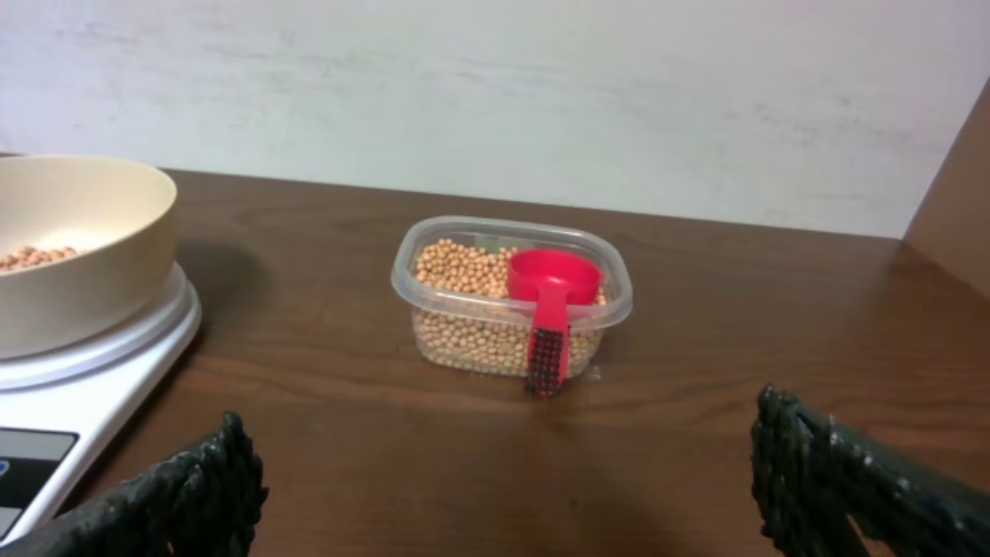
[INFO] viewer distance to the red scoop (cm): 35.7
[INFO] viewer distance to the scale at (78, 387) (cm): 27.6
[INFO] viewer distance to the bowl at (90, 203) (cm): 35.5
[INFO] the red scoop lateral side relative to the gripper: right
[INFO] gripper lateral delta to the bowl at (90, 203) (cm; use signs: + is right): -28.7
[INFO] the scale lateral offset relative to the gripper (cm; positive means right): -23.0
